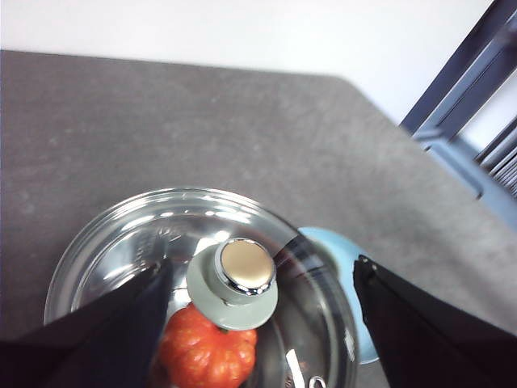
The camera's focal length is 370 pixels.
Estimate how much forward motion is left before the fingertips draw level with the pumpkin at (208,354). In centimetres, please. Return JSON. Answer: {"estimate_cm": 11}
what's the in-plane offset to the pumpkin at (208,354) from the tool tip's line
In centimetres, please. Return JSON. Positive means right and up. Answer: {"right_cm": -4, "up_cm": -14}
